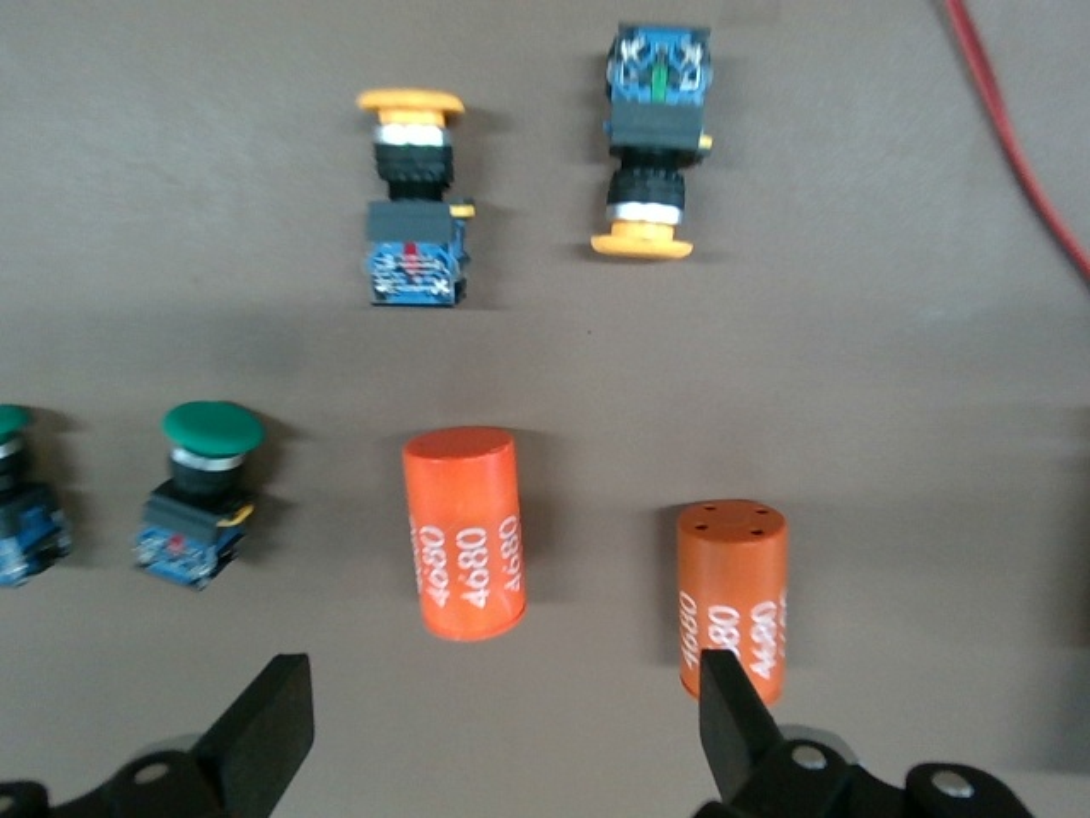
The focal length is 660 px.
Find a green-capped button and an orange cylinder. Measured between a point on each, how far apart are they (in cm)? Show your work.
Green-capped button: at (206, 426), depth ≈ 27.5 cm
Orange cylinder: at (460, 469), depth ≈ 25.4 cm
Offset across the image ≈ 11.1 cm
Depth offset = 27.5 - 25.4 = 2.1 cm
Distance = sqrt(offset across the image^2 + depth offset^2) = sqrt(11.1^2 + 2.1^2) = 11.3 cm
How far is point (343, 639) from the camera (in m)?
0.33
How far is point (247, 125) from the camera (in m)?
0.27
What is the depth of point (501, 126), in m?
0.26
